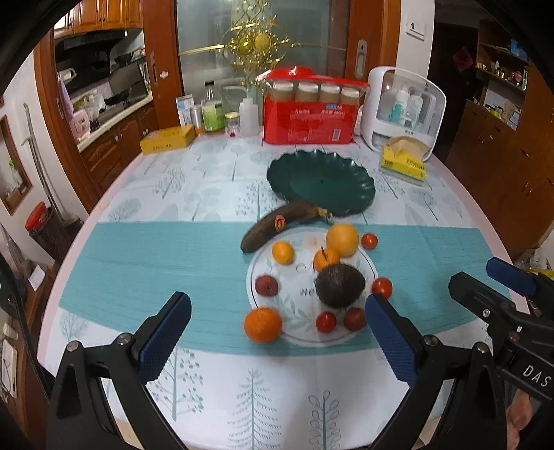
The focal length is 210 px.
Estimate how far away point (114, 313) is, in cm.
25.2
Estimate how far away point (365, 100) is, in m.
0.551
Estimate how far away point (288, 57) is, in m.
0.548
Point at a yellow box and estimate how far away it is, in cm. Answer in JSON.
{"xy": [173, 138], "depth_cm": 57.5}
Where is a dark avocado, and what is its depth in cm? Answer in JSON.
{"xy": [339, 285], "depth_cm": 24.6}
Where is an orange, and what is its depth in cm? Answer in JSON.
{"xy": [262, 322], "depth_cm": 23.0}
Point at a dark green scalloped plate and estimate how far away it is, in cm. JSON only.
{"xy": [329, 180], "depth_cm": 46.6}
